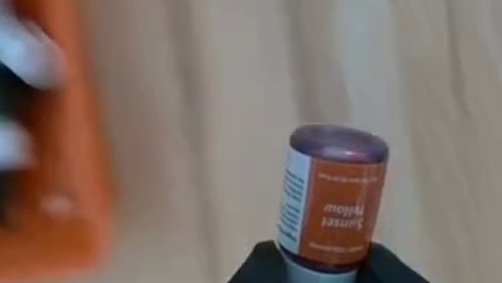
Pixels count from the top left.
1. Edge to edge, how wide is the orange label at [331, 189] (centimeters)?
1.7
